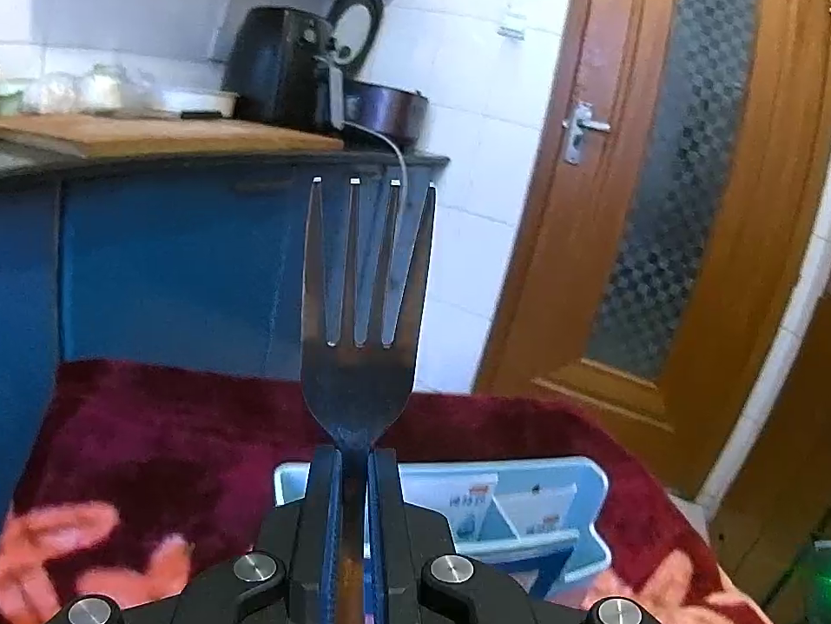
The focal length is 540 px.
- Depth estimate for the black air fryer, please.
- Roughly 1.06 metres from the viewpoint.
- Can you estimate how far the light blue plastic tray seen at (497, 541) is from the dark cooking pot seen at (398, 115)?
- Somewhere around 1.30 metres.
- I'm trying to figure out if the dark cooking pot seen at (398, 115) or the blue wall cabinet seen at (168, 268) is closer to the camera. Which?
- The blue wall cabinet is closer to the camera.
